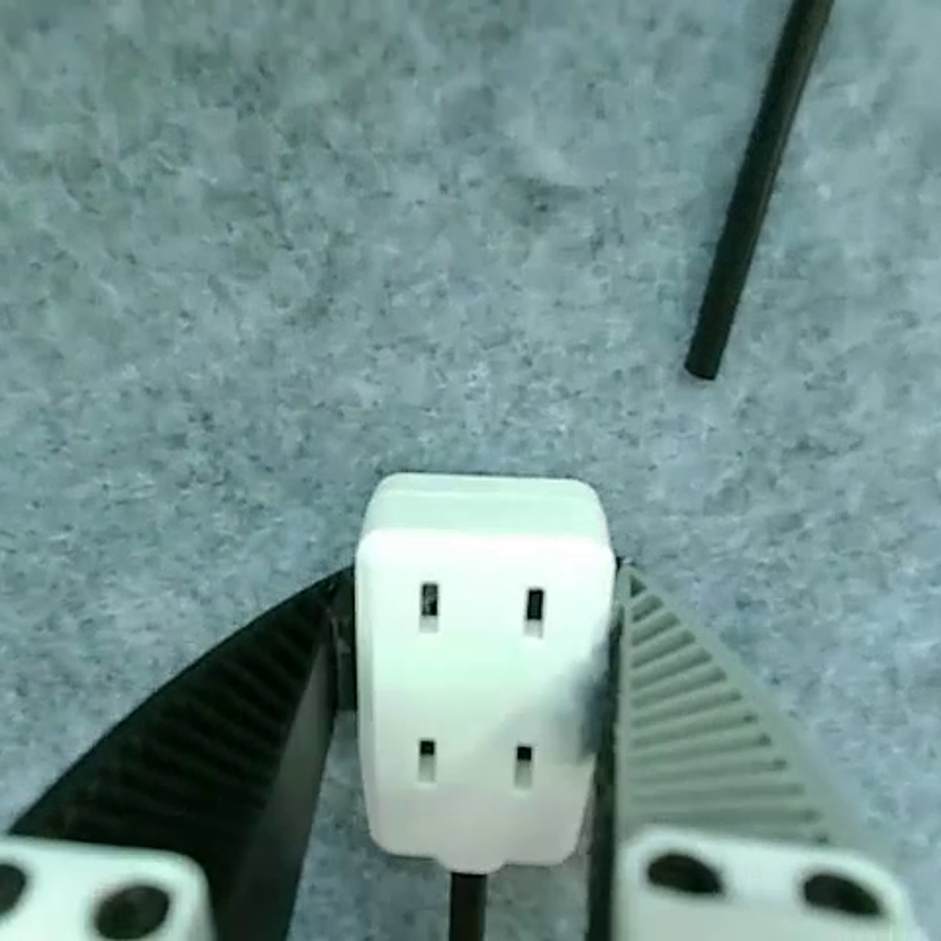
The physical length of the white outlet block at <487, 573> comes to roughly 2.1 inches.
The estimated width of the white outlet block at <487, 573> is 1.1 inches.
